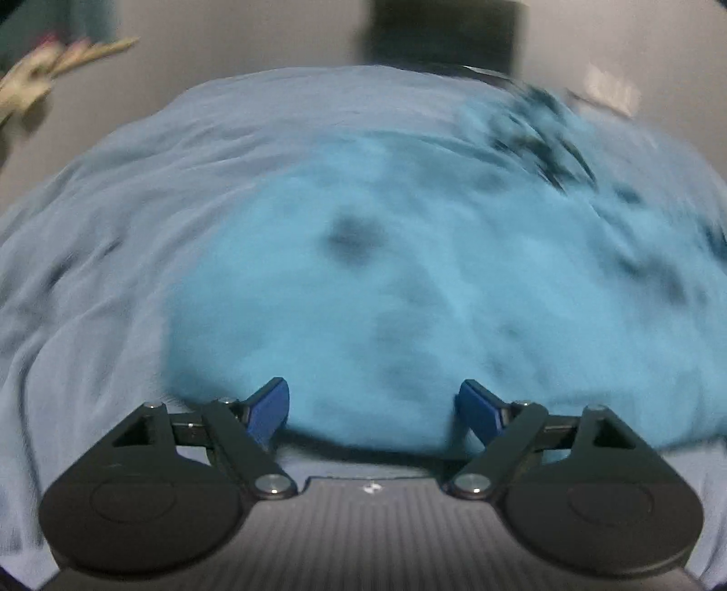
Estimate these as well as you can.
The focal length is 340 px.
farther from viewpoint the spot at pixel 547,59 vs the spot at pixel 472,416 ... The spot at pixel 547,59.
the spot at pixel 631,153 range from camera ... 55.2 cm.
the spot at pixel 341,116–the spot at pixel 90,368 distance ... 50.3 cm.
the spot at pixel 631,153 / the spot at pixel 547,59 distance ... 113.1 cm.
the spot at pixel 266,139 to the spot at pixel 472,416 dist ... 46.1 cm.
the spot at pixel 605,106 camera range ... 120.3 cm.
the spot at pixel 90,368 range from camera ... 18.1 cm.
